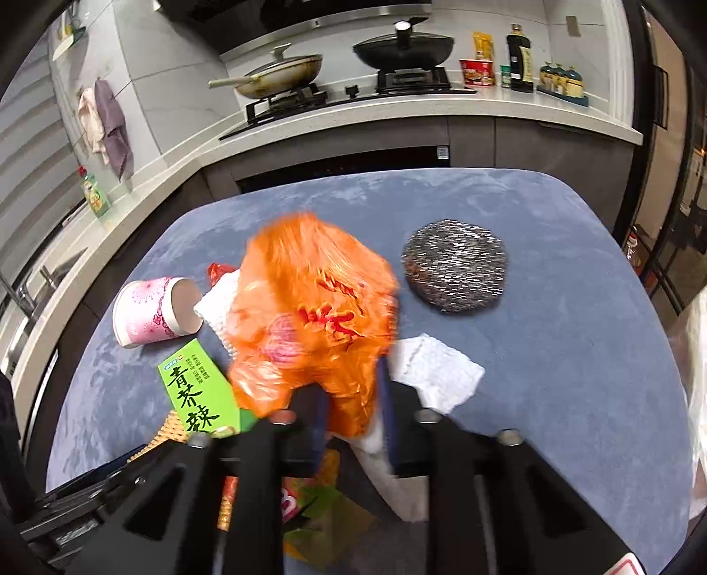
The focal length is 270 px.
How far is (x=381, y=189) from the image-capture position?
12.90 inches

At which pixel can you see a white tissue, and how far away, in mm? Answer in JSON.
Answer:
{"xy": [435, 376], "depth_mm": 156}

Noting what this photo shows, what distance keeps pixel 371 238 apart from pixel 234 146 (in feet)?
1.909

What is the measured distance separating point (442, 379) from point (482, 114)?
2.006 ft

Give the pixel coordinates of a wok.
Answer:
(402, 47)

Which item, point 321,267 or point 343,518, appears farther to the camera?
point 321,267

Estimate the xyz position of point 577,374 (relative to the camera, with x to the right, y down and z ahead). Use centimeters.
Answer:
(14.7, 5.1, 13.1)

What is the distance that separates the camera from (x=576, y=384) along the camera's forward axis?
0.127 meters

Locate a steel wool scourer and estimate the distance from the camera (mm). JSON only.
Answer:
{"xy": [455, 266], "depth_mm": 172}

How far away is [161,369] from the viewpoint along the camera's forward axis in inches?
6.08

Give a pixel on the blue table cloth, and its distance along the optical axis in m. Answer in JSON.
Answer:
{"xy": [575, 354], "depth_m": 0.140}

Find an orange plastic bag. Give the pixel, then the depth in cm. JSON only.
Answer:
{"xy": [309, 305], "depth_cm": 12.1}

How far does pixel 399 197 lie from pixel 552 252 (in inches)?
7.18

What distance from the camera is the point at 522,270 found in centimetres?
19.9

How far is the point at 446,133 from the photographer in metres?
0.537

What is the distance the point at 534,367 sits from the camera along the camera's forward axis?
5.69 inches

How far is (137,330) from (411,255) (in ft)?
0.797

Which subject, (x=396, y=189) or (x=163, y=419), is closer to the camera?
(x=163, y=419)

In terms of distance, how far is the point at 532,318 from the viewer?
16.8cm

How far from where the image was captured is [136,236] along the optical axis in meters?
0.455

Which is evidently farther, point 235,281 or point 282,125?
point 282,125

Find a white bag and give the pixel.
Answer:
(698, 354)

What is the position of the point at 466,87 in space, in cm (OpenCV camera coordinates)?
(31.7, -60.0, 56.2)
